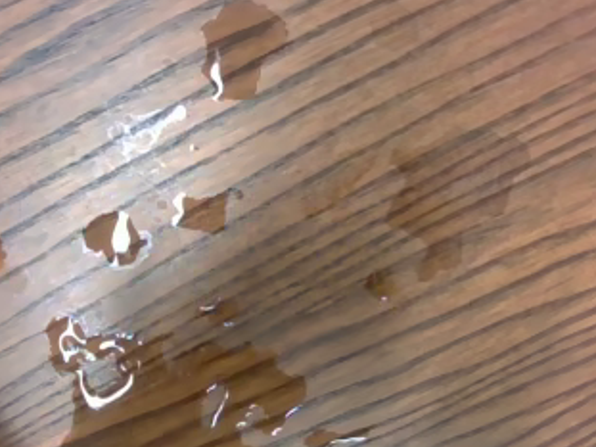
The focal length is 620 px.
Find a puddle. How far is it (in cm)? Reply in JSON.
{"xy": [244, 33], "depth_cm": 18.8}
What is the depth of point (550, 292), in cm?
20.8
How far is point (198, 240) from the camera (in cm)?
19.6
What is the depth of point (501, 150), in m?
0.200
